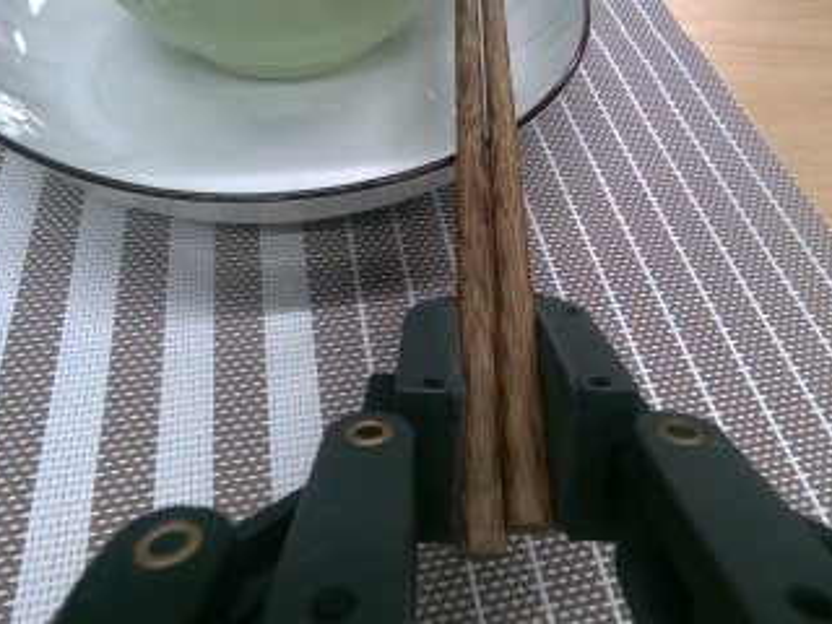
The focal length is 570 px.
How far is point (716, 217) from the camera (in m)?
0.165
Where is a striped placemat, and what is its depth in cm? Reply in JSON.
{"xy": [128, 352], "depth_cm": 12.7}
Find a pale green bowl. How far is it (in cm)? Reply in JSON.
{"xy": [261, 37], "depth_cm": 14.3}
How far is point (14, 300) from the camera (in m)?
0.132
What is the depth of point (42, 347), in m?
0.126
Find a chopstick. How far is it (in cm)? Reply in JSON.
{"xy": [505, 479], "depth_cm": 8.0}
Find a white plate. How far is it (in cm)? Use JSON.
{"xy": [198, 141], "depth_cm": 15.5}
